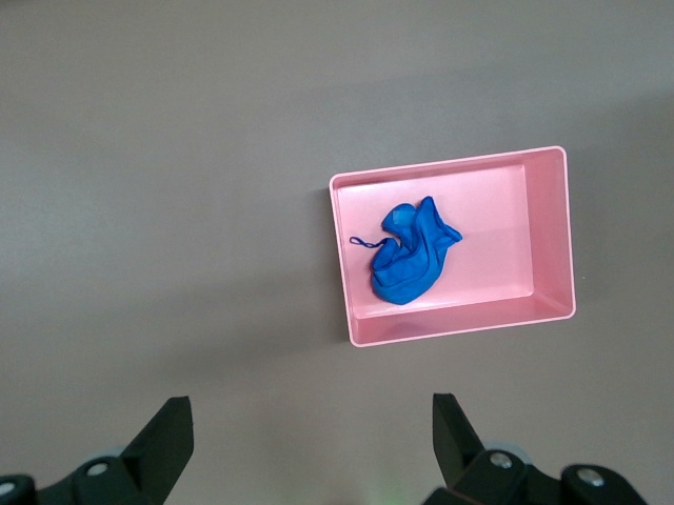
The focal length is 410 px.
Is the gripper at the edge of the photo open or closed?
Open
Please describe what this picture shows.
The picture shows a crumpled blue fabric item with a small loop lying in a pink rectangular tub on a plain grey surface, with two black gripper fingers at the lower edge.
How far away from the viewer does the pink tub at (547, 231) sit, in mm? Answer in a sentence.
In this image, the depth of the pink tub at (547, 231) is roughly 613 mm.
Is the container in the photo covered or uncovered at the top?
Uncovered, with no lid
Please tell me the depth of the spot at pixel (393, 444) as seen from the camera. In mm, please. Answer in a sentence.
Relative to the camera, the spot at pixel (393, 444) sits at a depth of 708 mm.
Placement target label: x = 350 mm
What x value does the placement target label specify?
The placement target label specifies an x value of 350 mm.
